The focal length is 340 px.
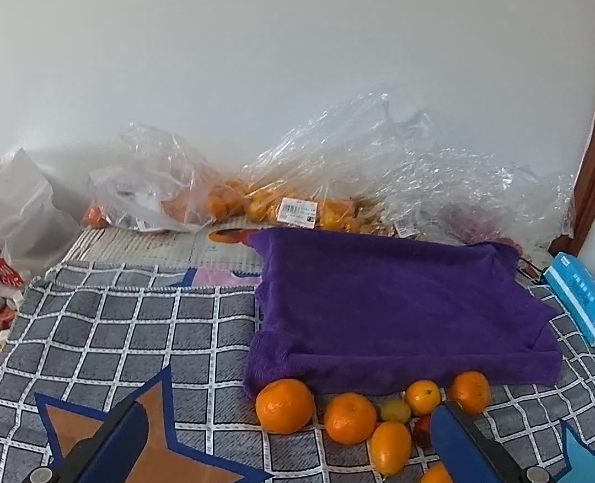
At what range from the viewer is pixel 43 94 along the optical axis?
1.455ft

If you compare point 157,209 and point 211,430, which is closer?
point 211,430

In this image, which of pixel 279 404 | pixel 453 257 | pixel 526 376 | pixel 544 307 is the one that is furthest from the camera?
pixel 453 257

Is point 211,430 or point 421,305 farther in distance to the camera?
point 421,305

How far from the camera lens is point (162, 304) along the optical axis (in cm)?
32.9

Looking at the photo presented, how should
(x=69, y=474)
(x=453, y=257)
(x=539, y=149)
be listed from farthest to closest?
(x=539, y=149)
(x=453, y=257)
(x=69, y=474)

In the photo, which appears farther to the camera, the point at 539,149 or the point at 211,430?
the point at 539,149

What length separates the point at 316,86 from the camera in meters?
0.498

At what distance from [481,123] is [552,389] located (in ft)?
1.506

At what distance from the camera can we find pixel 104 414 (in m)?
0.207

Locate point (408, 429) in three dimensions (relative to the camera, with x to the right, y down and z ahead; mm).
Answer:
(93, 150, 235)

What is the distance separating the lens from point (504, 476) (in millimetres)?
55

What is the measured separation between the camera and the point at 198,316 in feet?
1.048

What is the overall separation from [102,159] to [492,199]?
2.078ft

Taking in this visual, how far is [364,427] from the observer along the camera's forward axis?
214 millimetres

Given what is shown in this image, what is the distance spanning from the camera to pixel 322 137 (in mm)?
475

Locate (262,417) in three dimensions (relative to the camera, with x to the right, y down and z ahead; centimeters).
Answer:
(-2.5, 12.3, 21.6)

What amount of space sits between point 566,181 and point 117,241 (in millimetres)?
776

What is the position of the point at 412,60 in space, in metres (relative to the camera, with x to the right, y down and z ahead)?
(0.184, -0.305, 0.479)

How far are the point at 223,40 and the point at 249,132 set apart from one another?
0.525 ft

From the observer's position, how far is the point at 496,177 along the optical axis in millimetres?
375

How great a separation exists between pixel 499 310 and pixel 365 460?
293mm

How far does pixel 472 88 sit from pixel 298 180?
358 millimetres
